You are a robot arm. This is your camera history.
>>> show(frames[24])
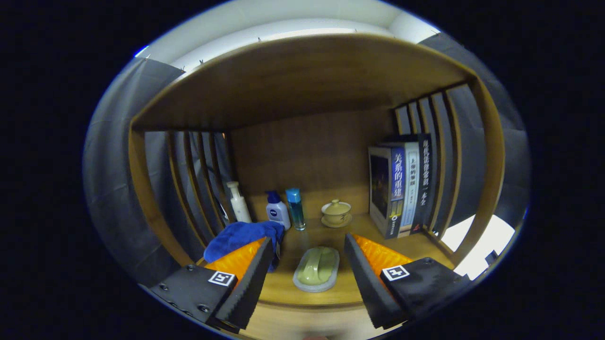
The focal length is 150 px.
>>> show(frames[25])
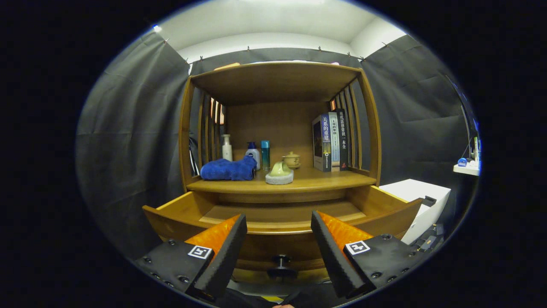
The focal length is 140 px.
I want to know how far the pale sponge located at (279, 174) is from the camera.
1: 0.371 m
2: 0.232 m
1
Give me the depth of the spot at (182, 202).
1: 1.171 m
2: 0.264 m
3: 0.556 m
2
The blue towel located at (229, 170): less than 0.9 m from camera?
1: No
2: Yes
2
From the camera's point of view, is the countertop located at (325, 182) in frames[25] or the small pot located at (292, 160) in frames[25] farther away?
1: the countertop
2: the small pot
2
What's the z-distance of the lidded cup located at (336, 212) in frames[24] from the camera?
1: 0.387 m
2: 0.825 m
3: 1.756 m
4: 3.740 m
1
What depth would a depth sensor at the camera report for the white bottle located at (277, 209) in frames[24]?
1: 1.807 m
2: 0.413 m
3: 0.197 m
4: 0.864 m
2
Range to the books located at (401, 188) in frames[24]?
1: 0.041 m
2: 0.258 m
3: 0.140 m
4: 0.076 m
2
